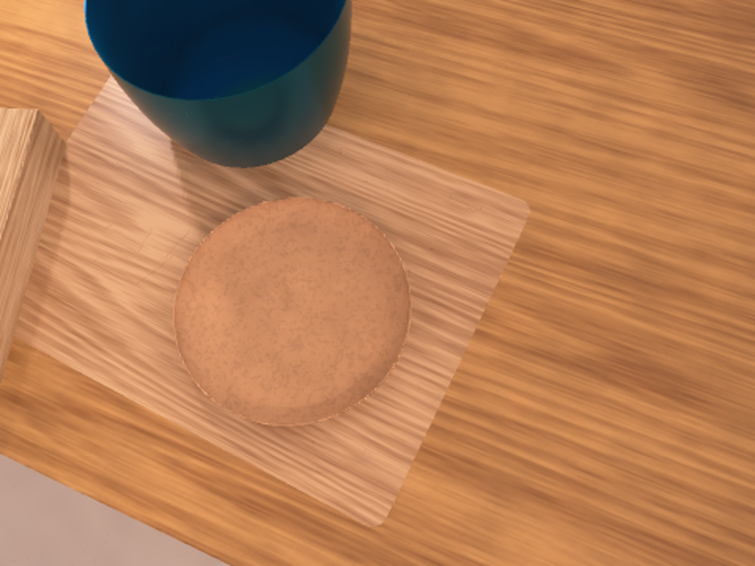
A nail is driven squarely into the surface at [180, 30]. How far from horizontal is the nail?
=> 16°
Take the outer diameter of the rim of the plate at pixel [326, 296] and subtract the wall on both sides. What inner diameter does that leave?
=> 20.2 cm
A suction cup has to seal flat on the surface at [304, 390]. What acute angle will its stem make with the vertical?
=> 0°
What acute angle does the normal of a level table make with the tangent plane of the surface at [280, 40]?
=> 90°
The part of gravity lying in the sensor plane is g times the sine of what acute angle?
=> 21°
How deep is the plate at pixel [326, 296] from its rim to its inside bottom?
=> 1.5 cm
